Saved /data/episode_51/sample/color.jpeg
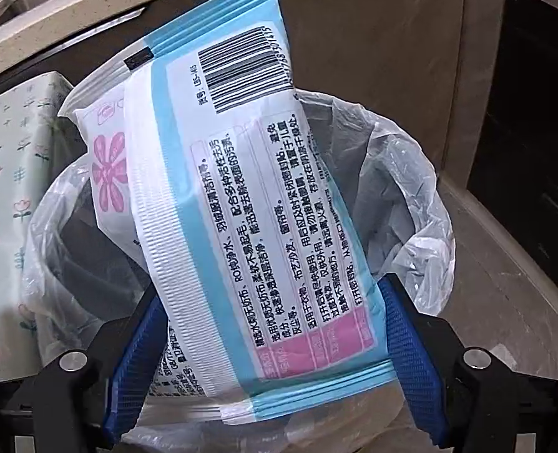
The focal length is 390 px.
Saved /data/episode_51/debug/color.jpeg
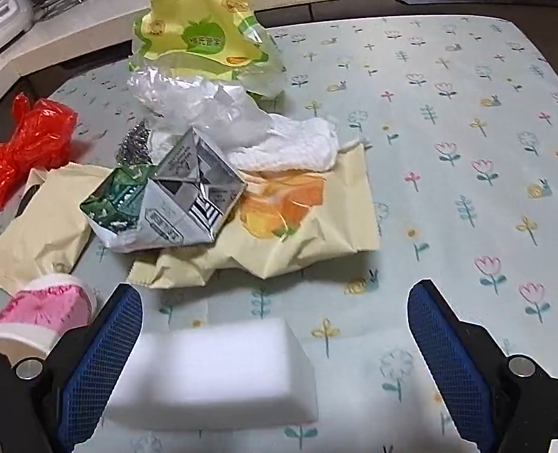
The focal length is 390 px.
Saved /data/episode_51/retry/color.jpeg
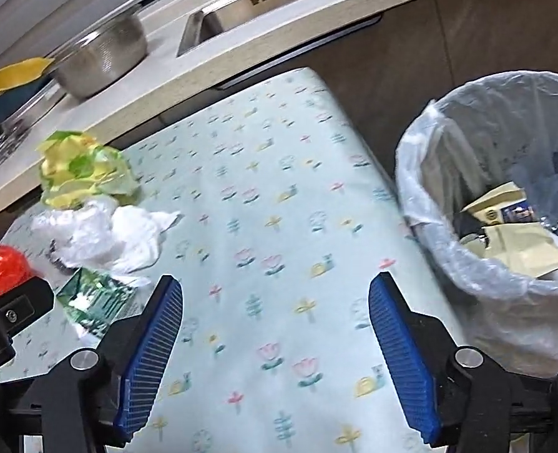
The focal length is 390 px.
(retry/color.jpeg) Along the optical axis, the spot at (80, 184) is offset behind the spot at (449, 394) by 382 millimetres.
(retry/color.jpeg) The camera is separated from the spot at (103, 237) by 367 millimetres.
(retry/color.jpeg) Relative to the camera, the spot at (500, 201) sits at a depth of 403 millimetres.
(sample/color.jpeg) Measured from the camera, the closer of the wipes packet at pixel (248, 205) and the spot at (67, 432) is the spot at (67, 432).
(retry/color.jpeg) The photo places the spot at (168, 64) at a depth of 617 millimetres.
